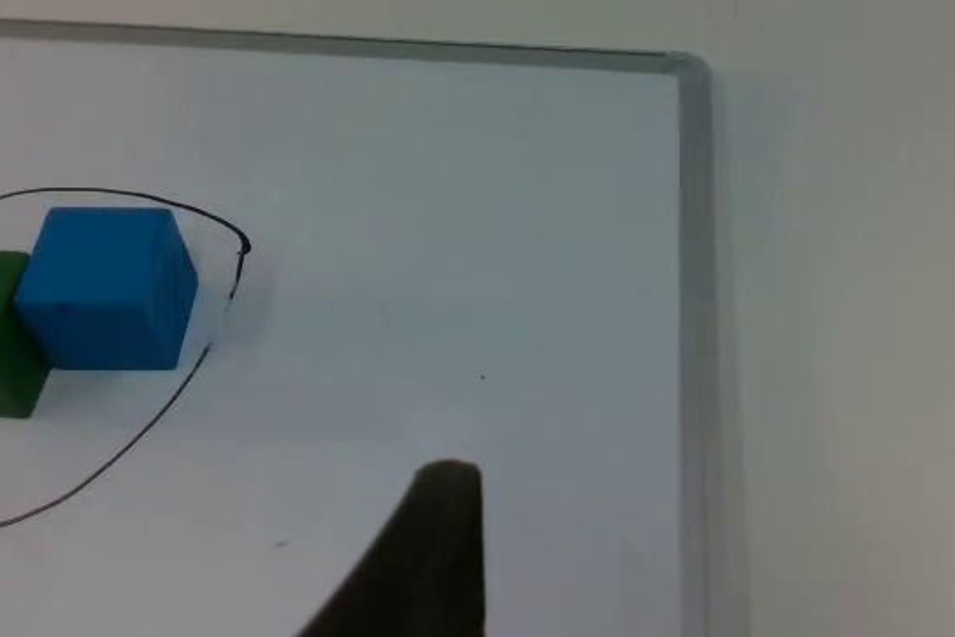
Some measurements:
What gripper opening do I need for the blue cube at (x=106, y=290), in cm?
approximately 7.5 cm
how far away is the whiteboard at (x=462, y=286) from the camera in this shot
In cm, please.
approximately 48.2 cm
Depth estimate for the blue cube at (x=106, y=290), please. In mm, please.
approximately 415 mm
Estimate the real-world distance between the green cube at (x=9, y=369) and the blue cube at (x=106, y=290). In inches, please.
approximately 1.9 in
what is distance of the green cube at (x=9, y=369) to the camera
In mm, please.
approximately 418 mm
